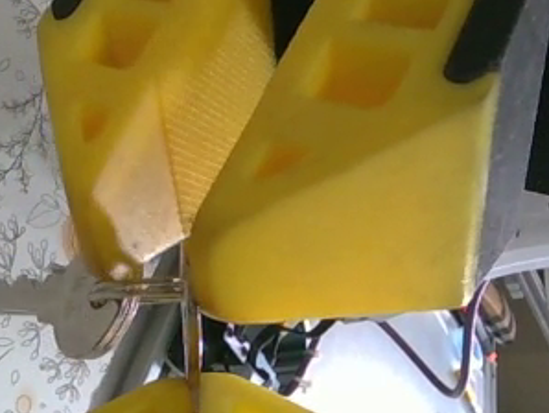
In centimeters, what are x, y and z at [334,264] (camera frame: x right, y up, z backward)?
(0.7, -0.7, -8.6)

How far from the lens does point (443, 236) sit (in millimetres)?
89

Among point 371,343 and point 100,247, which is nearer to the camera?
point 100,247

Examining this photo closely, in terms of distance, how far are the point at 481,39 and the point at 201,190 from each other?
0.157 ft

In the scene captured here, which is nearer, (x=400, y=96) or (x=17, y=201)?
(x=400, y=96)

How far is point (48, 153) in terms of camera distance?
380 mm

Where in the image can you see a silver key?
(37,306)

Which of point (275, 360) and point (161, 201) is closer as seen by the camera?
point (161, 201)

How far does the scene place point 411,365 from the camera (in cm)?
78.9

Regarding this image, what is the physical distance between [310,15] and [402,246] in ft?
0.103

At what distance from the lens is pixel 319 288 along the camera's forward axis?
0.088m

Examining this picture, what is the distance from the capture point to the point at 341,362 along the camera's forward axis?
0.647 metres

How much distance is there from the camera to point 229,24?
4.35 inches

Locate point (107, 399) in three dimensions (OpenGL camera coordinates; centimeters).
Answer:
(-9.0, -10.3, -38.4)

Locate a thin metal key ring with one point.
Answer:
[192, 338]

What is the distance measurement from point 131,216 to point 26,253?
280mm

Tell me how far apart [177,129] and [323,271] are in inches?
1.21

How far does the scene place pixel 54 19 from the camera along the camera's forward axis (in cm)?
10.4

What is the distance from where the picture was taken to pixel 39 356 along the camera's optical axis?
0.347 metres
